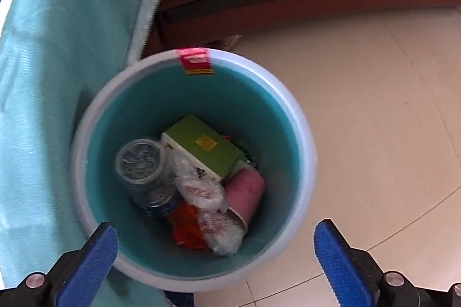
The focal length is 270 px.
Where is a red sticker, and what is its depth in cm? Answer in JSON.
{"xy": [196, 60], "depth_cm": 26.7}
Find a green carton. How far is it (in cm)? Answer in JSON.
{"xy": [202, 146], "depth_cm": 34.5}
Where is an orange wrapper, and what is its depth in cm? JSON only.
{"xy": [187, 228], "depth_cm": 37.2}
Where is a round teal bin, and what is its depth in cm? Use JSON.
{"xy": [286, 115], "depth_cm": 24.8}
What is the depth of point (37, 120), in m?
0.191
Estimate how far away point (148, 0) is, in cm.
37.8
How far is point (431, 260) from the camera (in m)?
0.554
